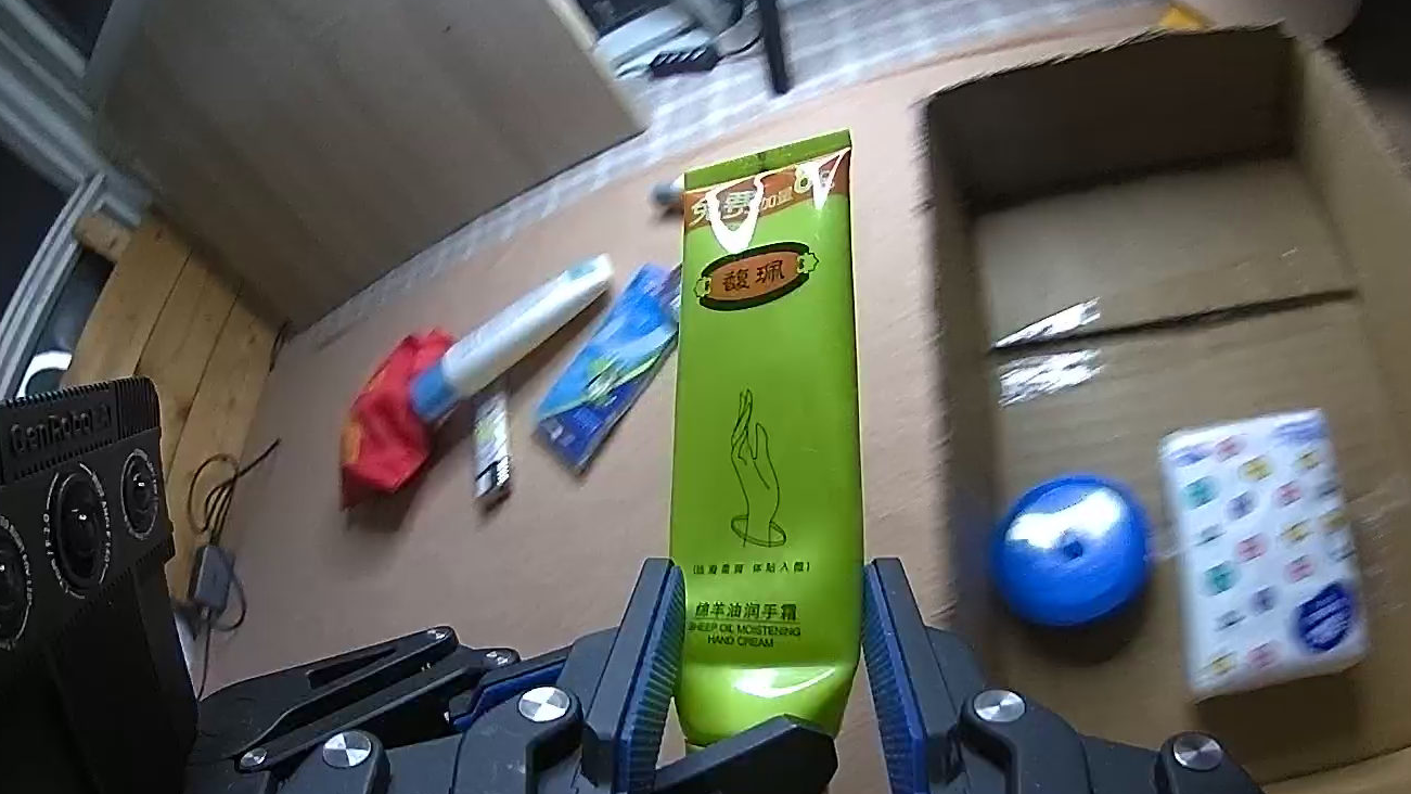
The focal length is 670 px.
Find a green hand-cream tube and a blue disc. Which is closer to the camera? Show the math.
Green hand-cream tube: pixel (768, 444), depth ≈ 12.8 cm
Blue disc: pixel (1069, 552), depth ≈ 18.4 cm
Comparison: 12.8 < 18.4
Closer to the camera: green hand-cream tube
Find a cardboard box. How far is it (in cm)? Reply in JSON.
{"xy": [1178, 229], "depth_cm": 22.5}
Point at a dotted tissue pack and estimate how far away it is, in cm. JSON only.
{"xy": [1256, 503], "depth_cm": 14.8}
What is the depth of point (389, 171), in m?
0.499
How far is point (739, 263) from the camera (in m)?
0.142
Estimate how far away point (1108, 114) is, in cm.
22.8
